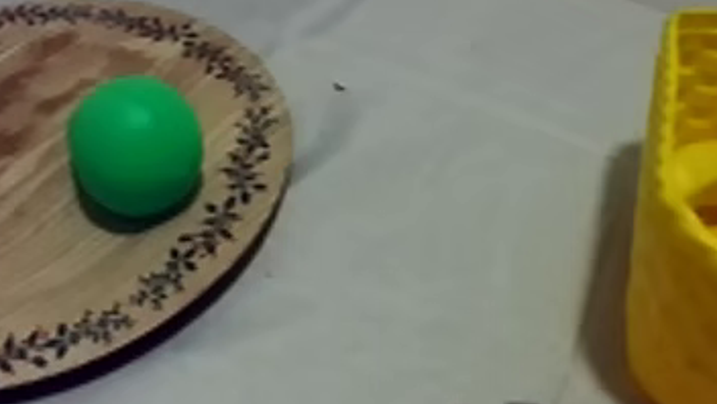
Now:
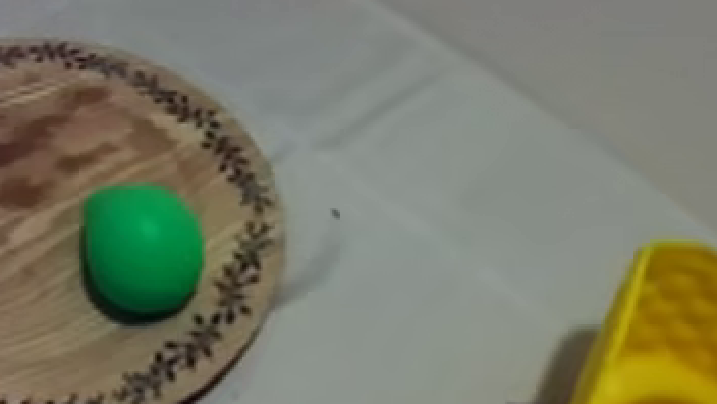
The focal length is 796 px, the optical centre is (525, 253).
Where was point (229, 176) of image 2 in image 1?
[217, 75]
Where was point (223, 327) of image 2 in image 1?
[239, 208]
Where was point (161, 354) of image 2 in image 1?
[177, 248]
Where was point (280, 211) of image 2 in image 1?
[277, 92]
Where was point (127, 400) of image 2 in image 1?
[146, 302]
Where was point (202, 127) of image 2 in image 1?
[179, 40]
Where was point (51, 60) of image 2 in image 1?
[12, 22]
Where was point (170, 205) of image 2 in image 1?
[154, 88]
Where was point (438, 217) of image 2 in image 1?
[447, 70]
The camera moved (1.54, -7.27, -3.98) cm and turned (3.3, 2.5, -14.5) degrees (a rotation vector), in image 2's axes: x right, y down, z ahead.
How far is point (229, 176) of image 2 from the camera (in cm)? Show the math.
Match in image 1: (217, 75)
Lens distortion: too large to triangulate
Depth by eye ≈ 45.0 cm
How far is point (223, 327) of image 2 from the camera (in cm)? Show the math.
Match in image 1: (239, 208)
Lens distortion: too large to triangulate
Depth by eye ≈ 38.0 cm
